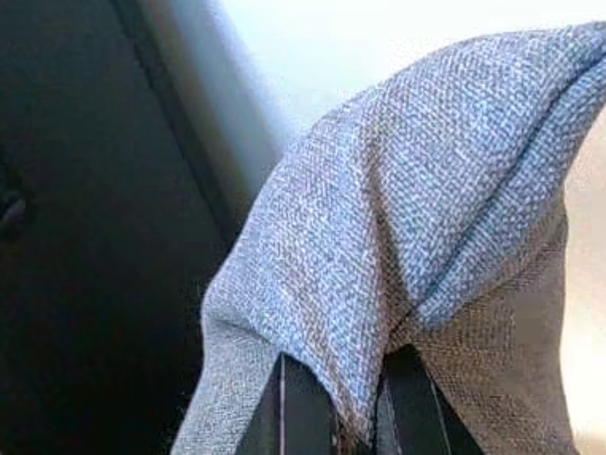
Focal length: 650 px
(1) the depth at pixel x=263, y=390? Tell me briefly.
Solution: The depth is 8.4 cm.
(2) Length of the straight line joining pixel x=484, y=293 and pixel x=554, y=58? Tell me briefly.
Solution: It's about 3.7 cm.
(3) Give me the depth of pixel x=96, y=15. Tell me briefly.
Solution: 46.9 cm, roughly.
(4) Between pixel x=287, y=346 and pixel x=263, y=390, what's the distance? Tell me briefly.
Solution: 0.8 cm or so.
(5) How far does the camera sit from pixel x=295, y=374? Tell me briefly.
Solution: Its depth is about 8.7 cm.
